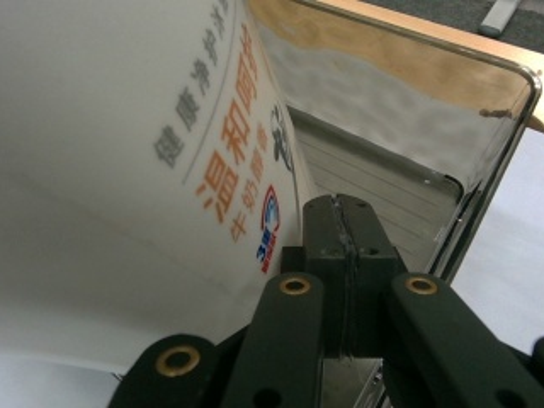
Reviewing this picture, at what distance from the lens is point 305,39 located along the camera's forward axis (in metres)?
0.178

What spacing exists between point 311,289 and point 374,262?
17mm

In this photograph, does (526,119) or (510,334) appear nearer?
(526,119)

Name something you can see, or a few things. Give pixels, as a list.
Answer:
- tray wall (487, 143)

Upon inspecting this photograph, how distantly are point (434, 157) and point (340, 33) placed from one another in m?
0.079

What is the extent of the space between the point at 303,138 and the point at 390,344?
6.28 inches

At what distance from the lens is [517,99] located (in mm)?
130

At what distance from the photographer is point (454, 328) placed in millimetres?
56

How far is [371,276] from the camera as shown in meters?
0.078

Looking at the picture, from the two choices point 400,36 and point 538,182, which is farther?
point 538,182

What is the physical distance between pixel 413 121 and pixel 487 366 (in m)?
0.148

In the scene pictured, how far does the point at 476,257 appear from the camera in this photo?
0.555 ft

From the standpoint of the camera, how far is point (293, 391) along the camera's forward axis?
1.88 inches

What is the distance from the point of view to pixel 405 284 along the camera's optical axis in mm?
69

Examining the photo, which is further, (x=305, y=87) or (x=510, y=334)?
(x=305, y=87)

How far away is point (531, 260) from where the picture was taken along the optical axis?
164 mm

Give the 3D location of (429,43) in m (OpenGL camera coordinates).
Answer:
(0.061, 0.063, -0.139)

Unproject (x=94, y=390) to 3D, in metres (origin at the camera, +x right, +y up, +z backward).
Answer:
(-0.078, -0.082, -0.169)
